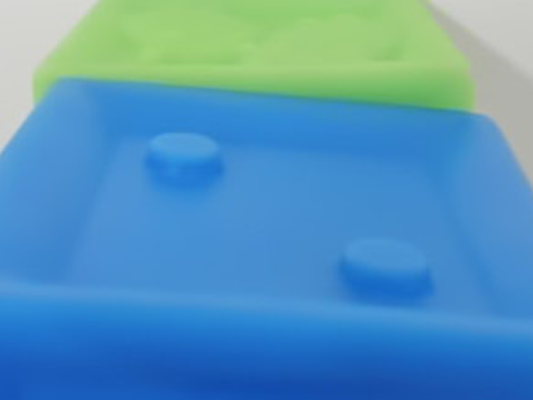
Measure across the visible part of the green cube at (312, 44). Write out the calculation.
Real span: about 5.0 cm
Edges: (66, 39), (455, 48)
Span in the image = sqrt((455 - 66)^2 + (48 - 39)^2) = 389 px
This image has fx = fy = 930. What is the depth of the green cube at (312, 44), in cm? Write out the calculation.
Distance from the camera = focal length * real span / span in the image = 930 * 5.0 / 389 = 12.0 cm
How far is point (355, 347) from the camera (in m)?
0.07
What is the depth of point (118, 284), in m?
0.07
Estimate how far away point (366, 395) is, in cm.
7.0
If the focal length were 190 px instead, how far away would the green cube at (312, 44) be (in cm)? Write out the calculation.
Distance from the camera = focal length * real span / span in the image = 190 * 5.0 / 389 = 2.4 cm
